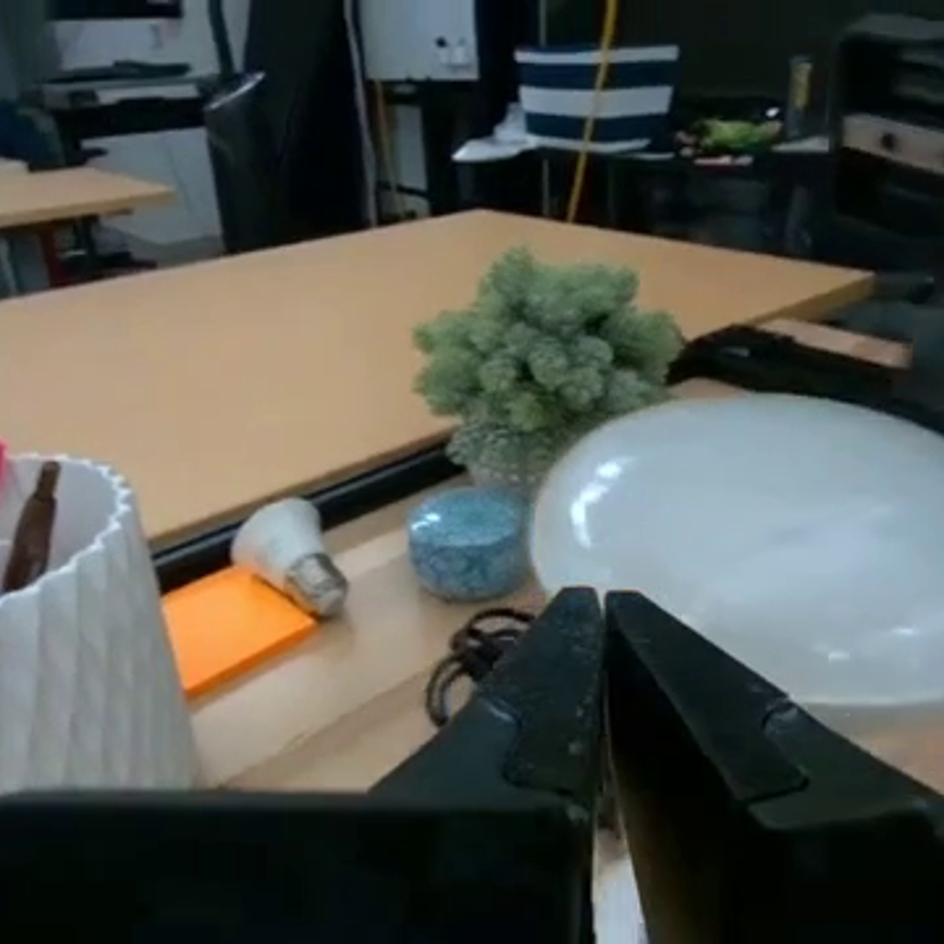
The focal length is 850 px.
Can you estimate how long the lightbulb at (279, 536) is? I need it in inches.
2.4
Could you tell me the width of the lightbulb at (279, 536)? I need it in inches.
1.5
